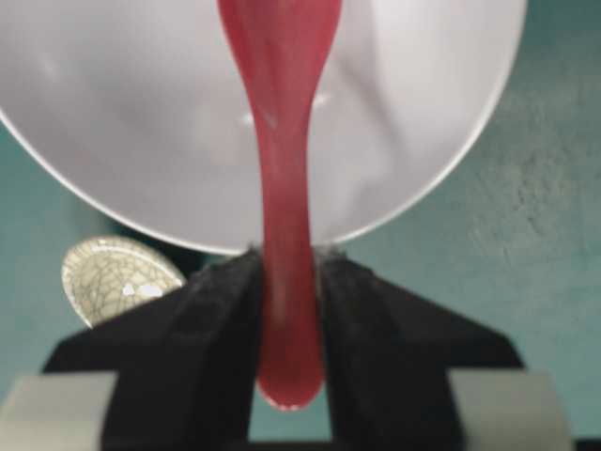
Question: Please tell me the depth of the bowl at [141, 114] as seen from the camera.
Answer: 22.1 cm

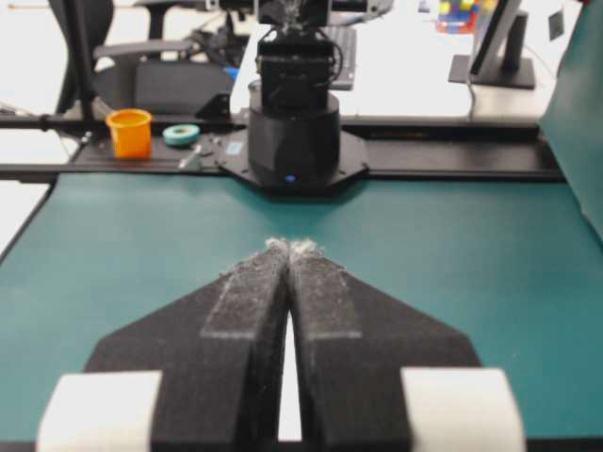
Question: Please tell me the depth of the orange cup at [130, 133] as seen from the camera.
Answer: 87.0 cm

